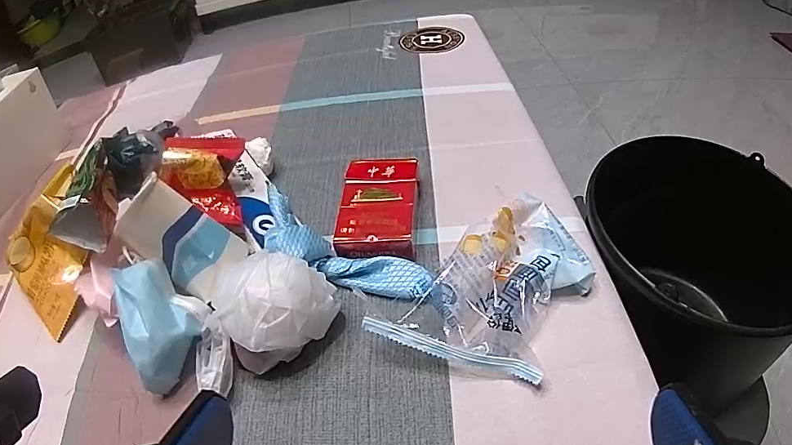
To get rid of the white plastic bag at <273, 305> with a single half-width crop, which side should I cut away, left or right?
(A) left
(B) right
A
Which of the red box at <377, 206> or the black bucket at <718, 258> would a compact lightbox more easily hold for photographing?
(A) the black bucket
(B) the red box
B
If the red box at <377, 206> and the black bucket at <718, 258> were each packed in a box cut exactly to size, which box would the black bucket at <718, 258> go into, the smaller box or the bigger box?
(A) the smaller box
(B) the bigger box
B
